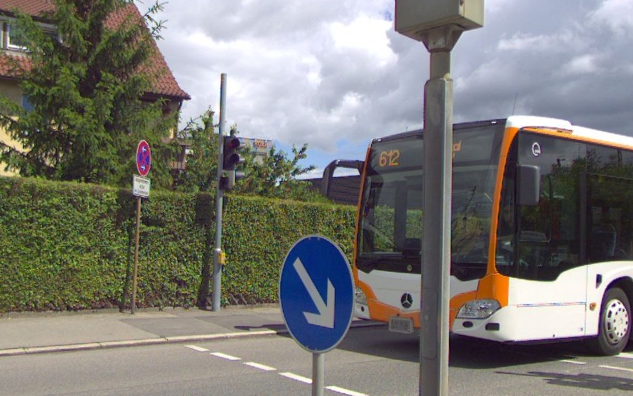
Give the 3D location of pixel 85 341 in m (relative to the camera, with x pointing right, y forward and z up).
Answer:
(-3.02, 8.16, -1.81)

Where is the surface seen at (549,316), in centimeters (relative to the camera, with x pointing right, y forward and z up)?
(287, 881, -145)

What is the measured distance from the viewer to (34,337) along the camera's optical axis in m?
7.93

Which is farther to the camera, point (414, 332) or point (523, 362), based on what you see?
point (523, 362)

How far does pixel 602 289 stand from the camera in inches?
378

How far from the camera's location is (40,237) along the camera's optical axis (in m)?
9.89

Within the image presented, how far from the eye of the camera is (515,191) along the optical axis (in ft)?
27.8

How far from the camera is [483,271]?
837 centimetres

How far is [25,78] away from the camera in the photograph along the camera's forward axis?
13042 millimetres

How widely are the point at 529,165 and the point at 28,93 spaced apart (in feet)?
37.9

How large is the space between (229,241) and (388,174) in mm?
3762

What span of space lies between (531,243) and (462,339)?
1834 millimetres

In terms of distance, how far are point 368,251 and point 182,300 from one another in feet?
12.6

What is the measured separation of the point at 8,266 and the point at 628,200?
11351 mm

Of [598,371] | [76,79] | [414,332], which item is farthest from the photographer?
[76,79]

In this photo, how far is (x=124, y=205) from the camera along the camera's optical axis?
432 inches

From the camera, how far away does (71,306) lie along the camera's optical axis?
402 inches

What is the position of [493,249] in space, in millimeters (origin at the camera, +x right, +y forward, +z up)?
(2069, 8308, -602)

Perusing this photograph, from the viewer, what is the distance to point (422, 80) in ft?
14.0

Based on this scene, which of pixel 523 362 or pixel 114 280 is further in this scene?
pixel 114 280

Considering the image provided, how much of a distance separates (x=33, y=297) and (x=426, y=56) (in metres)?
7.94

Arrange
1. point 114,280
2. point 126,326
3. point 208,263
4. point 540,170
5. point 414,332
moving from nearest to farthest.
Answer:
point 414,332, point 540,170, point 126,326, point 114,280, point 208,263

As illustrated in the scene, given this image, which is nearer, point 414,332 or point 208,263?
point 414,332
